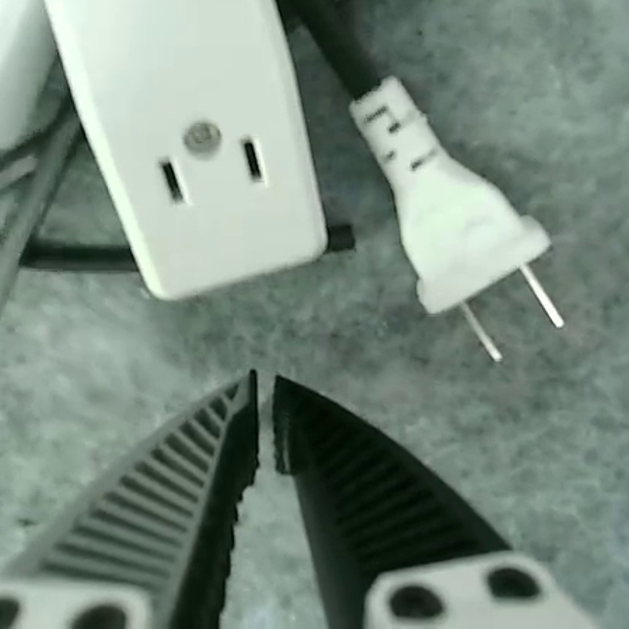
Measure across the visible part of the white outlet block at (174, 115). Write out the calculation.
Physical span ≈ 3.0 cm
Endpoints: (89, 140), (296, 80)
Span in the image = √((296 - 89)² + (140 - 80)²) = 216 px
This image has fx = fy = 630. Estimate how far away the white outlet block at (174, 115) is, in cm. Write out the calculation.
Distance = focal length · physical span / span in the image = 630 · 3.0 / 216 = 8.8 cm
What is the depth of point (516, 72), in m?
0.110
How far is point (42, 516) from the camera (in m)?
0.139
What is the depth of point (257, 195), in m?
0.094
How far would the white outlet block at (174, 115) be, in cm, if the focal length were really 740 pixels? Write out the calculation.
Distance = focal length · physical span / span in the image = 740 · 3.0 / 216 = 10.3 cm
